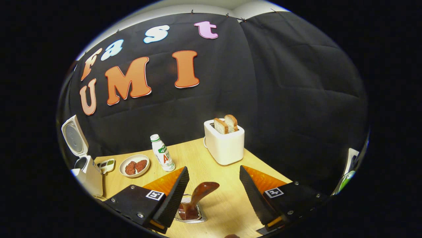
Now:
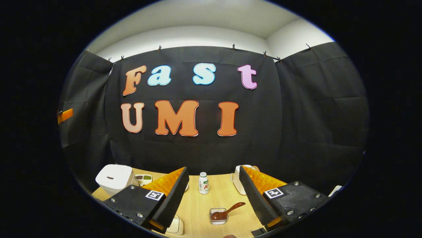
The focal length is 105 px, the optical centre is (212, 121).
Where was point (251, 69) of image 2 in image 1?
[210, 24]
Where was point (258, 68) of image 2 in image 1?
[219, 23]
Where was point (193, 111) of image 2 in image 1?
[142, 68]
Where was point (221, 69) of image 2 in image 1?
[175, 27]
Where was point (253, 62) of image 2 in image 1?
[213, 19]
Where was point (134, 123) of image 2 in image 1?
[90, 104]
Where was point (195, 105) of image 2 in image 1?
[144, 61]
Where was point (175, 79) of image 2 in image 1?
[126, 46]
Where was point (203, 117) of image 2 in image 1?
[156, 71]
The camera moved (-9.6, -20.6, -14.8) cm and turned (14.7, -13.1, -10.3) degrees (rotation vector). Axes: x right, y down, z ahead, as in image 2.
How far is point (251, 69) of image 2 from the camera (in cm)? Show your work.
Same point in image 1: (210, 24)
Lens distortion: too large to triangulate
Depth by eye ~ 84.2 cm
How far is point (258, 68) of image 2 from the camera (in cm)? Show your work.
Same point in image 1: (219, 23)
Lens distortion: too large to triangulate
Depth by eye ~ 86.0 cm
